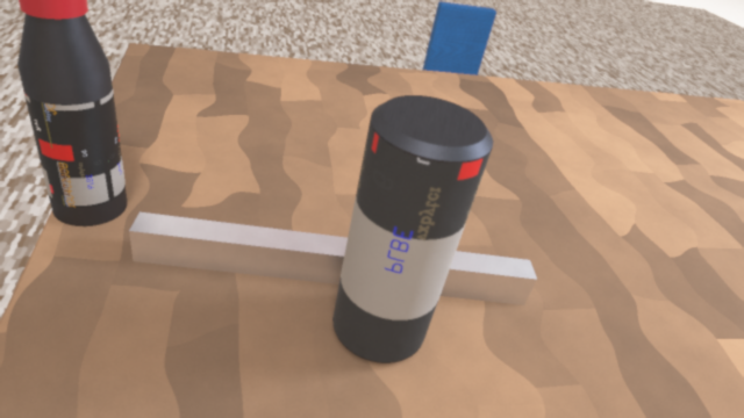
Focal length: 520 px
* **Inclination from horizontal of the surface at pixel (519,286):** 90°
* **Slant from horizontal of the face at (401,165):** 90°
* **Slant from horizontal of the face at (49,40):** 72°
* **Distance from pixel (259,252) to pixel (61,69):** 13.9 cm
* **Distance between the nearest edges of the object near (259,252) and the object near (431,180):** 0.5 cm
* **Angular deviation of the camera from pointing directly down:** 54°
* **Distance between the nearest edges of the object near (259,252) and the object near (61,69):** 2.9 cm
